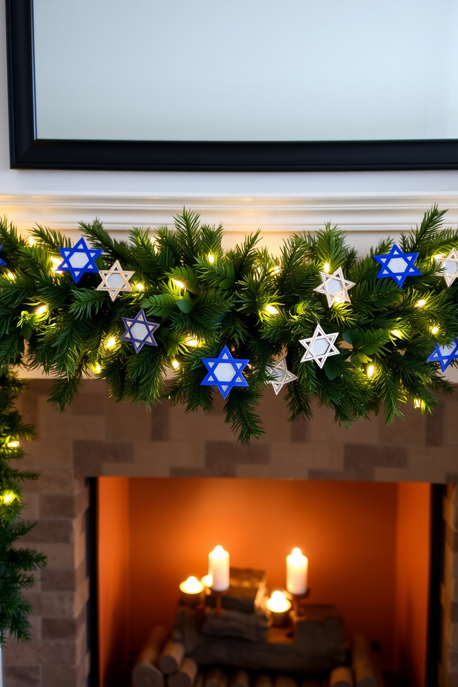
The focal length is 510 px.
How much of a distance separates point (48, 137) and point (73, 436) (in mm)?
653

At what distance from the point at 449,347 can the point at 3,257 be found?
0.73 metres

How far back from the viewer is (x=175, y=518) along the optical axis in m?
1.61

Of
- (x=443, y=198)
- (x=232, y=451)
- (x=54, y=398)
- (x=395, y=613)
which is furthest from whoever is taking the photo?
(x=395, y=613)

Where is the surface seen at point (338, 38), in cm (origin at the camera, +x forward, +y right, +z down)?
(94, 20, -56)

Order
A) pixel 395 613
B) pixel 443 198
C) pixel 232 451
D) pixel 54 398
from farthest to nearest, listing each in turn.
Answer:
pixel 395 613, pixel 232 451, pixel 443 198, pixel 54 398

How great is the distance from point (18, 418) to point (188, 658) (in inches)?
34.4

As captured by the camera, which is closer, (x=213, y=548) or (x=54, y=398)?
(x=54, y=398)

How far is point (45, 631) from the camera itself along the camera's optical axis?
3.96 feet

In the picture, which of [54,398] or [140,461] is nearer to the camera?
[54,398]

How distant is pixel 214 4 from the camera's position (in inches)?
36.6

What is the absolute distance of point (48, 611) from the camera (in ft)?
3.95

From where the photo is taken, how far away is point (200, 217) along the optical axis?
96cm

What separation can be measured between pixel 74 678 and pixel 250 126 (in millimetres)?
1318

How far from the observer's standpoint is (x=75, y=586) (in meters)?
1.21

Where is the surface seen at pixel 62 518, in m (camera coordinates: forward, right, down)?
(1.20, -0.40, 0.42)

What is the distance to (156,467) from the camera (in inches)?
47.4

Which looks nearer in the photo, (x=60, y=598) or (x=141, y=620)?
(x=60, y=598)

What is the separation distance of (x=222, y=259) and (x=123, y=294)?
17 centimetres

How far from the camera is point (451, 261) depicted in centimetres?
78

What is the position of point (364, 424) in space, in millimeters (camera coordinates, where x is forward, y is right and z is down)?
(1163, 311, 187)

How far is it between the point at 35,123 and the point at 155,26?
0.95ft

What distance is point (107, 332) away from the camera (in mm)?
794
